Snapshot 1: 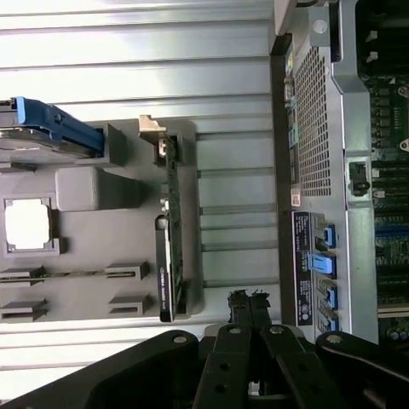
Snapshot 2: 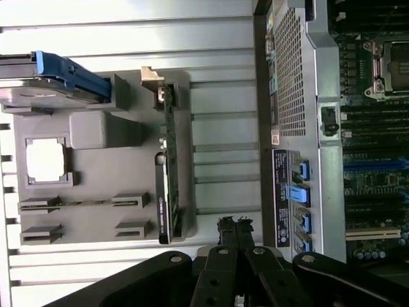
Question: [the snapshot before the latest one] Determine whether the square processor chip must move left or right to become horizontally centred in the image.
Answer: right

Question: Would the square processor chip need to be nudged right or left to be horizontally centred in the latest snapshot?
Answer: right

